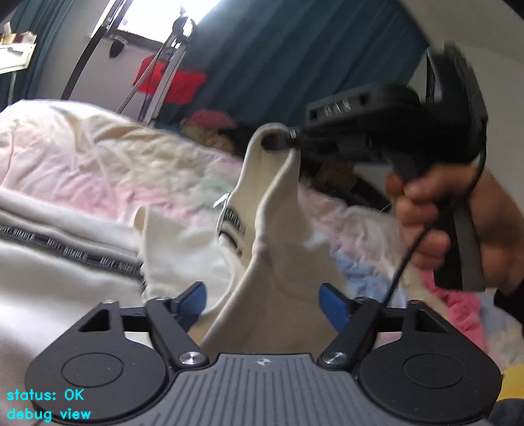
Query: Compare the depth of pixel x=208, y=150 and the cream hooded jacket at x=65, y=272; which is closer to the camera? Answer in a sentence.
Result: Between pixel x=208, y=150 and the cream hooded jacket at x=65, y=272, the one closer to the camera is the cream hooded jacket at x=65, y=272.
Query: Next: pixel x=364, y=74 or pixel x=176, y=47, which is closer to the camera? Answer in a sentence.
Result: Between pixel x=364, y=74 and pixel x=176, y=47, the one that comes first in depth is pixel x=176, y=47.
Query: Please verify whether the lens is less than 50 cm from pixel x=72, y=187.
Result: yes
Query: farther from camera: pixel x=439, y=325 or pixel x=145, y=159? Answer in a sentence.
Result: Of the pair pixel x=439, y=325 and pixel x=145, y=159, the one farther out is pixel x=145, y=159.
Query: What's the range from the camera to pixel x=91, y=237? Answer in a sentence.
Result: As far as I can tell, pixel x=91, y=237 is 18.5 cm from the camera.
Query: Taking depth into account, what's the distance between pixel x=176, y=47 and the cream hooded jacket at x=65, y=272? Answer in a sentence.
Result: Measured in 3D, the distance from pixel x=176, y=47 to the cream hooded jacket at x=65, y=272 is 109.8 cm.
